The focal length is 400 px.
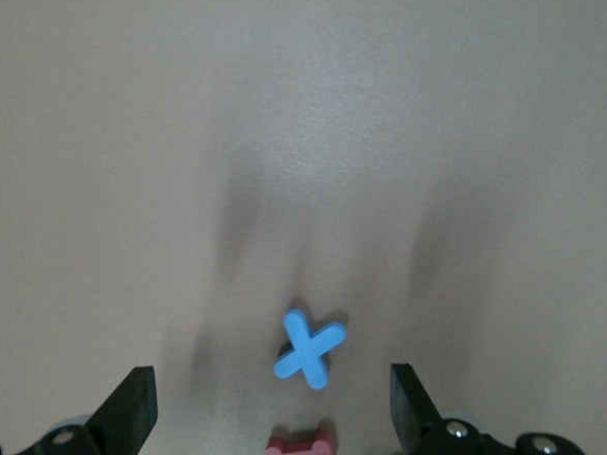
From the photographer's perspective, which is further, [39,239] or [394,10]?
[39,239]

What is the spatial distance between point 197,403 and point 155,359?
0.030 meters

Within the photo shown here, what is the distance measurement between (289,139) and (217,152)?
0.113ft

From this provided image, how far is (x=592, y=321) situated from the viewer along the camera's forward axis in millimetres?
179

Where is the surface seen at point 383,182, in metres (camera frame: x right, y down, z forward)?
(0.037, -0.021, 0.184)

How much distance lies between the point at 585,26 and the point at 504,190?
7.8 centimetres

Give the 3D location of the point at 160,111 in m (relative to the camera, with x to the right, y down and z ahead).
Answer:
(-0.069, -0.056, 0.191)

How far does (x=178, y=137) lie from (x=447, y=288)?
0.146 m

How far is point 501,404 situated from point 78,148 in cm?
23.7

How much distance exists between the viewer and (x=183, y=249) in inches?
7.64

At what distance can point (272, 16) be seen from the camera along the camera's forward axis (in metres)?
0.183

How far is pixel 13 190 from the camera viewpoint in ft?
0.655

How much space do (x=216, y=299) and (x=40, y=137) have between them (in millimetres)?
120

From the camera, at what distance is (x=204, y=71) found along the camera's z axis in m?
0.188

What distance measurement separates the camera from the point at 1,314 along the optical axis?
20.4 centimetres

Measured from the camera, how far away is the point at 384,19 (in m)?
0.179

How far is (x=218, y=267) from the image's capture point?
0.193 meters

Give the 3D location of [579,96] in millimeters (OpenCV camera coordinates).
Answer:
(121, -58, 174)

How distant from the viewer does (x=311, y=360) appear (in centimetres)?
18.8
